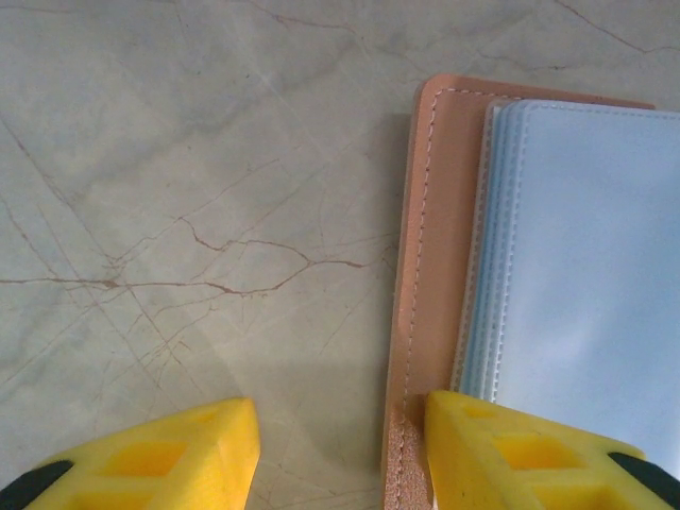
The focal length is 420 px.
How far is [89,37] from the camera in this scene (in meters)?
0.078

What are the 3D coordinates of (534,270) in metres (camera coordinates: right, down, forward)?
(0.042, 0.003, 0.086)

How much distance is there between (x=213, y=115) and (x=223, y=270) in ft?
0.103

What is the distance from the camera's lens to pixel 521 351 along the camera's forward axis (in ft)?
0.292

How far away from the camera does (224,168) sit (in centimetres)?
8.5

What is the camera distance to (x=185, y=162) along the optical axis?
0.083m

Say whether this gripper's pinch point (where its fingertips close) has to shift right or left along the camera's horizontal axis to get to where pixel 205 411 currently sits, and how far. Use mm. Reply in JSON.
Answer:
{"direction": "left", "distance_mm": 26}

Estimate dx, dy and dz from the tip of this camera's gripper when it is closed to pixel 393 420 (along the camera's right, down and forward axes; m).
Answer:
(0.013, 0.002, 0.001)

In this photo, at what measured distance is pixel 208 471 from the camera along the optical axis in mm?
64

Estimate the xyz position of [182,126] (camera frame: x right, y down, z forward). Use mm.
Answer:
(-30, -26, 82)

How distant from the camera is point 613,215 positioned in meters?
0.087

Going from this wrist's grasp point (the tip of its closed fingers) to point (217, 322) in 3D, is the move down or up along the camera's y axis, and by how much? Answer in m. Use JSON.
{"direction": "up", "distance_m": 0.021}

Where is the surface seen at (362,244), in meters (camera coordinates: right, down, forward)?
(0.006, -0.003, 0.092)

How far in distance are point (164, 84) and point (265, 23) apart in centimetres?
2.4

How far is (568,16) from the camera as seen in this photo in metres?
0.097

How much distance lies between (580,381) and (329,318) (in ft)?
0.191

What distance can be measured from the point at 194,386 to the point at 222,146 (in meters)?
0.051

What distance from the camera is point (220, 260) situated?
0.087 m

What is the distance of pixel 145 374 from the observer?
0.086 meters

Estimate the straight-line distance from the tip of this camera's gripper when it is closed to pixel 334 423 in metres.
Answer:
0.004

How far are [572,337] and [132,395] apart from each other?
0.095 meters

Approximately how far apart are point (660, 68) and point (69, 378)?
15.4 cm
